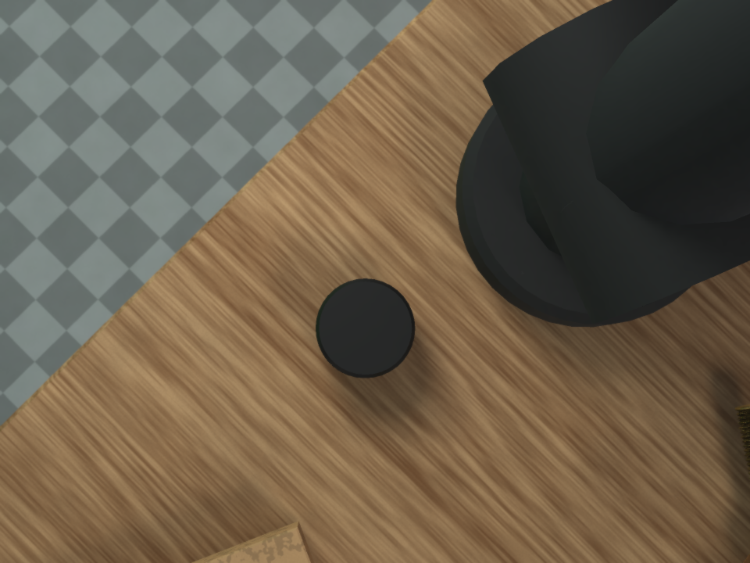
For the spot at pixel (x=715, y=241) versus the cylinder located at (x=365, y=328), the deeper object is the cylinder located at (x=365, y=328).
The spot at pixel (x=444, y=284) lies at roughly fifty-four centimetres from the camera.
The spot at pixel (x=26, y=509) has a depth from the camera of fifty-three centimetres.
